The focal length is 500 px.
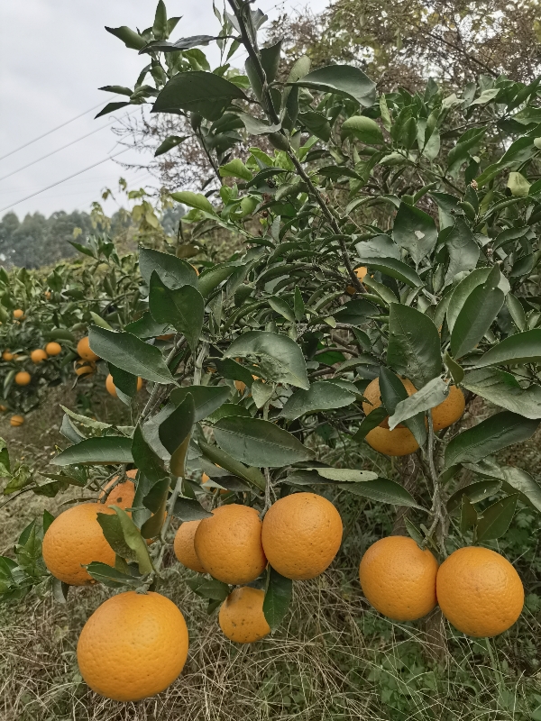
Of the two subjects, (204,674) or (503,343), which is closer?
(503,343)

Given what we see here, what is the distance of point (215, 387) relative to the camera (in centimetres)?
58

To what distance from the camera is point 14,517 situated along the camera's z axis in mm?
2693

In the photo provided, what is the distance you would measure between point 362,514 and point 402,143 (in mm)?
1498

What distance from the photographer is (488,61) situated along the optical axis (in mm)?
2846

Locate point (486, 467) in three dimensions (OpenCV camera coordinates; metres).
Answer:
(0.30, 0.15, 0.70)

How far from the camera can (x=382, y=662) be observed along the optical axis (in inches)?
57.7

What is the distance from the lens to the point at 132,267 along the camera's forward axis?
118 inches

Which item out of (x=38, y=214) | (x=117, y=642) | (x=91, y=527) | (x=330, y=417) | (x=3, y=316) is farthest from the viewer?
(x=38, y=214)

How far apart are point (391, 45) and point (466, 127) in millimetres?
1942

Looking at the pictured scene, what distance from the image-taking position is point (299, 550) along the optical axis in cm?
57

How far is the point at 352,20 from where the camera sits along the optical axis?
3.12 m

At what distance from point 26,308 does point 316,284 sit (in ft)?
8.66

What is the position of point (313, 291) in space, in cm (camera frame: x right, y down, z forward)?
(10, -17, 121)

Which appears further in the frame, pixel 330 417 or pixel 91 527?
pixel 330 417

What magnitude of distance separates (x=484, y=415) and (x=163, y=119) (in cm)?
389

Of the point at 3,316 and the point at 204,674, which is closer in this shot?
the point at 204,674

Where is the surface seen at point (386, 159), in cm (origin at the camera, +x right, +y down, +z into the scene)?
(25, -43, 108)

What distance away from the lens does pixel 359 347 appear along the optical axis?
106 centimetres

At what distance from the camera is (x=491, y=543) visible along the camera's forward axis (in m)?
1.62

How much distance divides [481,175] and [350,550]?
1443 millimetres

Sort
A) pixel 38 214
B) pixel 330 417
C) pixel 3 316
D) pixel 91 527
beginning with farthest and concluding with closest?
pixel 38 214, pixel 3 316, pixel 330 417, pixel 91 527

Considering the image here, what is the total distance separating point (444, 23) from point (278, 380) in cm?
338
